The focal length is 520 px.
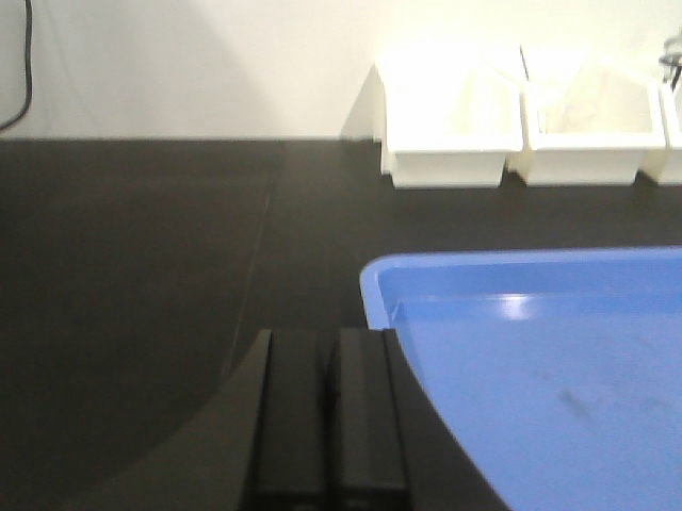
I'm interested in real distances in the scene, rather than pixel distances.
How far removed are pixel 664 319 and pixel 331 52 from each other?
547 mm

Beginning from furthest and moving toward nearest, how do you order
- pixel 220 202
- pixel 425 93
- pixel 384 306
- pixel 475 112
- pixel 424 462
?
1. pixel 425 93
2. pixel 475 112
3. pixel 220 202
4. pixel 384 306
5. pixel 424 462

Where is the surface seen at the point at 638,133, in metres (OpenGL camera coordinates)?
(0.358, 0.118, -0.612)

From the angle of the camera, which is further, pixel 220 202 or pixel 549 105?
pixel 549 105

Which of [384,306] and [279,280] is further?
[279,280]

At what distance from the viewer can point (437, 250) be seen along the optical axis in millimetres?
516

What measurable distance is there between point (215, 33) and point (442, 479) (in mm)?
765

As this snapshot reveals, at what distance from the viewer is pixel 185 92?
78.3 cm

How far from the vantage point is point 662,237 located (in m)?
0.521

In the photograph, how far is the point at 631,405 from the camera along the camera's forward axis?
1.110ft

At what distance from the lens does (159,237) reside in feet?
1.784

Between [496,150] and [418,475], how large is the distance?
0.583m

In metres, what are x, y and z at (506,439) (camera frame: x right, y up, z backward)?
(0.107, -0.122, -0.318)

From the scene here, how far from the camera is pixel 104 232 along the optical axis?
55.6 centimetres

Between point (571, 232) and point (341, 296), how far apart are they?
0.259m

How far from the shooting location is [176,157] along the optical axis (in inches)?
29.73

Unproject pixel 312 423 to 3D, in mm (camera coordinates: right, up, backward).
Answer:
(-3, -31, -86)

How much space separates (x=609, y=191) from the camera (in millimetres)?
623

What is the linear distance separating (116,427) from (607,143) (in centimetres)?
57.6

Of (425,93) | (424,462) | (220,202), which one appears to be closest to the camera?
(424,462)

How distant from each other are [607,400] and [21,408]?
0.377 m

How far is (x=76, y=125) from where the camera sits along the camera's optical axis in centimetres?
80.4

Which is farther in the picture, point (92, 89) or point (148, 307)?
point (92, 89)
